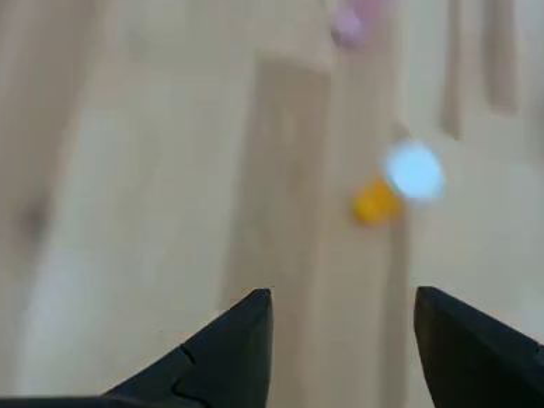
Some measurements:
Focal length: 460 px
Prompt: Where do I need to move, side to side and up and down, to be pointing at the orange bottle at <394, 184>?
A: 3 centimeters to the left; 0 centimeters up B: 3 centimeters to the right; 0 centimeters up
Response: B

